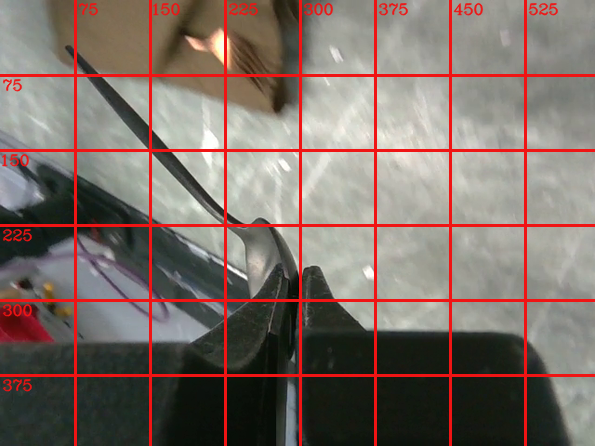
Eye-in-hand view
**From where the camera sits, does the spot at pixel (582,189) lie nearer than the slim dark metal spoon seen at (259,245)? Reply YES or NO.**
NO

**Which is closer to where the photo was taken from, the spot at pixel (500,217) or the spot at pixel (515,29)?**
The spot at pixel (515,29) is closer to the camera.

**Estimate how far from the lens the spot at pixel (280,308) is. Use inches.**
Close to 3.9 inches.

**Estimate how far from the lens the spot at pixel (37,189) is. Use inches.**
Looks like 24.3 inches.

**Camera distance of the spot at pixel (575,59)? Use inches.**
7.1 inches.

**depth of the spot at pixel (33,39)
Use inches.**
The depth is 17.8 inches.

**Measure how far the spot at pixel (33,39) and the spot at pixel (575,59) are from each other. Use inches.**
approx 20.3 inches

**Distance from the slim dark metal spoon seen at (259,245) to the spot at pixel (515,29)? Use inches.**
Somewhere around 6.3 inches.

